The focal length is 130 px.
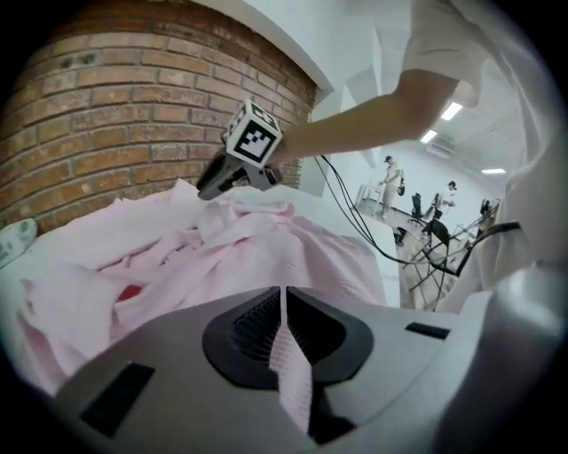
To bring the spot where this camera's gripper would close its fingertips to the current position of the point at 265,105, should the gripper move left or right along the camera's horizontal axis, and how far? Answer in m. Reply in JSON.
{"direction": "left", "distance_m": 0.088}

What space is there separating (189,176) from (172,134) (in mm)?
149

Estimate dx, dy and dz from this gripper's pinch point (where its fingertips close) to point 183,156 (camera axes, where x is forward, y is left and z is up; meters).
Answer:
(0.236, 0.335, 0.276)

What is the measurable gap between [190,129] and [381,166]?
17.466ft

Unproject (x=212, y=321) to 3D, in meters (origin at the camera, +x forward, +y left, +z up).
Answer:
(0.056, 0.038, -0.052)

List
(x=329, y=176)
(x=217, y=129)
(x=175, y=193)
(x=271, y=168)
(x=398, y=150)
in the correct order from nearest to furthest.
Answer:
(x=271, y=168)
(x=175, y=193)
(x=217, y=129)
(x=329, y=176)
(x=398, y=150)

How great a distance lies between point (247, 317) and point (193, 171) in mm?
501

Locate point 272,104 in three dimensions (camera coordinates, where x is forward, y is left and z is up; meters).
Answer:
(0.494, 0.054, 0.563)

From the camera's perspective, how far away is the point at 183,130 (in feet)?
1.007

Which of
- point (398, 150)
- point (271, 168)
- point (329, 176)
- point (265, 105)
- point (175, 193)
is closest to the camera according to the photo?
point (271, 168)

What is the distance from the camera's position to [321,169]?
2.705 ft

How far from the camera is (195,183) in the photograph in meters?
0.417

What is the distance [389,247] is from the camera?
11.06 inches

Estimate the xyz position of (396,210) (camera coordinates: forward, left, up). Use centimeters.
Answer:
(386.6, -397.5, 49.0)

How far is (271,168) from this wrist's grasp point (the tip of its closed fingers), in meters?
0.231

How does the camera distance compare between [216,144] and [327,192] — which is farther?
[327,192]

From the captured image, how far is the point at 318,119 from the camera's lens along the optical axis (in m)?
0.738

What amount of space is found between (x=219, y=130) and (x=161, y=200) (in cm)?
32.0

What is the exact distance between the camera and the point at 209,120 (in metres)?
0.352

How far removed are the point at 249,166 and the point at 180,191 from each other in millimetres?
258

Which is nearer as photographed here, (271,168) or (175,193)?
(271,168)

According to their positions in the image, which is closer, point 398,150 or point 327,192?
point 327,192

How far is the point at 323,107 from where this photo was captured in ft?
2.263

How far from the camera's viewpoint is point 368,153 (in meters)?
2.330

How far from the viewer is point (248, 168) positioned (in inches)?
9.07

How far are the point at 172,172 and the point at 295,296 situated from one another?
49.7cm
